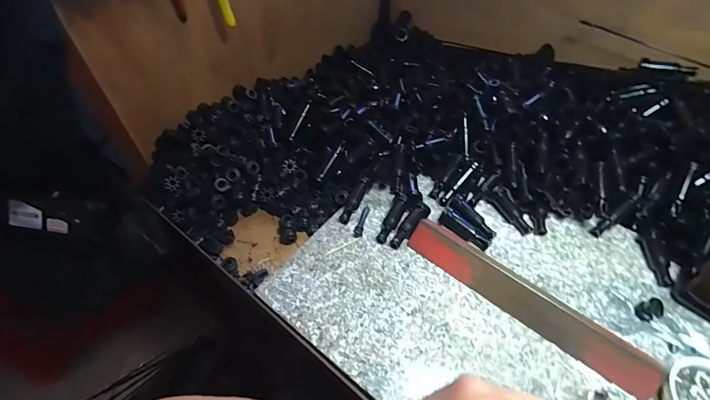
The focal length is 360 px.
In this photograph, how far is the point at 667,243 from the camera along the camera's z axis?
425mm

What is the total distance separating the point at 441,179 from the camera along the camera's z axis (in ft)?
1.56

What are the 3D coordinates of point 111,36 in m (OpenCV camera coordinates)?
(-0.261, -0.175, 0.381)

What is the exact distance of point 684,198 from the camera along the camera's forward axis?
1.355 ft

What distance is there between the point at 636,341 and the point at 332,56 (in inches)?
25.19

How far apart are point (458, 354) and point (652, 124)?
0.37 m

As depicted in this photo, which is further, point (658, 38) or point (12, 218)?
point (658, 38)

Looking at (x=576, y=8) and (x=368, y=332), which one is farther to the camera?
(x=576, y=8)

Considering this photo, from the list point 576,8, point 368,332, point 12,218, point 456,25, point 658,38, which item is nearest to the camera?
point 368,332

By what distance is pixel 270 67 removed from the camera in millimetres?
586

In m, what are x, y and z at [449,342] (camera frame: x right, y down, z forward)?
(0.095, 0.143, 0.357)

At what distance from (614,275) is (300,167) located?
409mm

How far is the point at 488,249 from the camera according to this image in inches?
16.81

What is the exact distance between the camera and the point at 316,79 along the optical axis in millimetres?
654

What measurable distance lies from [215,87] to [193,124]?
69 millimetres

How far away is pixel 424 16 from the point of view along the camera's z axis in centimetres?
73.2

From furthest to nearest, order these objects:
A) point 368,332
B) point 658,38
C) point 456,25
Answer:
1. point 456,25
2. point 658,38
3. point 368,332

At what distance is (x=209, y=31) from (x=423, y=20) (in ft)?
1.49

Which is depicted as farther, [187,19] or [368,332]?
[187,19]

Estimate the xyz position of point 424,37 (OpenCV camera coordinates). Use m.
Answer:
(0.142, -0.333, 0.729)

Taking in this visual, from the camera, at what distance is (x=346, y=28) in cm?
71.4

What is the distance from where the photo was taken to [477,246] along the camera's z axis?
0.43 m

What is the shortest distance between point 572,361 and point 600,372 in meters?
0.03
